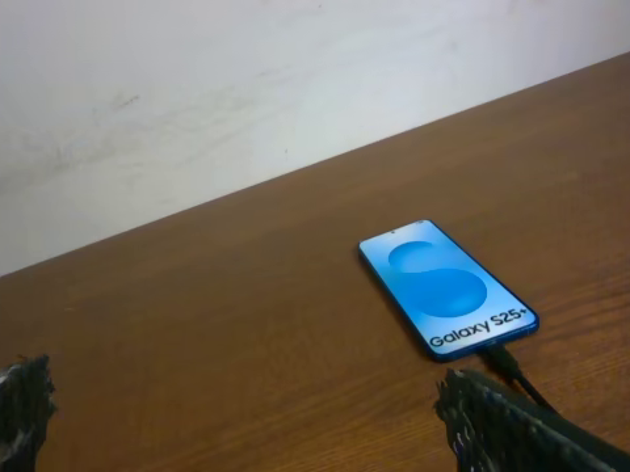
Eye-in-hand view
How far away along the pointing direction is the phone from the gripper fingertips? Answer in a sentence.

Projected onto the approach axis, the distance from the fingertips to the phone comes to 6.9in.

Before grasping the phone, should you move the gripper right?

Yes

